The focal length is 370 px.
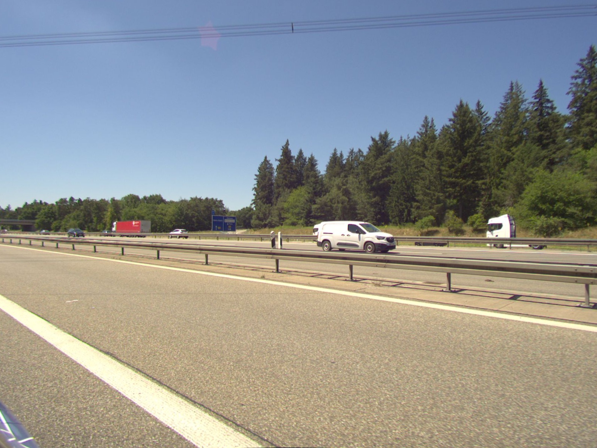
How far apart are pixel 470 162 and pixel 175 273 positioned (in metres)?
76.8

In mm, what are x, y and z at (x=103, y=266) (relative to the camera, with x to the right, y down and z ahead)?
(-8539, 1791, 16136)

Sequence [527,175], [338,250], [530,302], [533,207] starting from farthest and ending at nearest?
[527,175] > [533,207] > [338,250] > [530,302]

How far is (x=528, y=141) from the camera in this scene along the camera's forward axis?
76293mm

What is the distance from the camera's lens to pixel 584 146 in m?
76.7

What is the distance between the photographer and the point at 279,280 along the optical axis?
36.2 feet

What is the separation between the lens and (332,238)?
22.2 meters

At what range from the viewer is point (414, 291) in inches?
361

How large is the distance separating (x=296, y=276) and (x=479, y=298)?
19.6 feet

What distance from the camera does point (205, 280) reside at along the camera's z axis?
11002 mm

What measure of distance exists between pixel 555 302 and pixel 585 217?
5674cm

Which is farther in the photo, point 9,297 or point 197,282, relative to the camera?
point 197,282

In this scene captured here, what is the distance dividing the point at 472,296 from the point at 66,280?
449 inches

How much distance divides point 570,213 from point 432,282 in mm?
53898

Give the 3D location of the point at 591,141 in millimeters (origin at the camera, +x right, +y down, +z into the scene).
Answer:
(57343, -15651, 74025)

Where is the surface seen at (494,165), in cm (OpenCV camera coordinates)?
(4042, -1167, 7788)

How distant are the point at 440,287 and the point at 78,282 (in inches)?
416

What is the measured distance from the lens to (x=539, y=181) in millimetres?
57918

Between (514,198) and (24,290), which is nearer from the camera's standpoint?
(24,290)

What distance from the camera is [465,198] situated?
80.0 metres

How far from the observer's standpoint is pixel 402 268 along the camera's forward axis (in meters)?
8.93

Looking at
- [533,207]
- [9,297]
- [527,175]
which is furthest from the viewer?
[527,175]

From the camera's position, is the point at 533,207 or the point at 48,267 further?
the point at 533,207
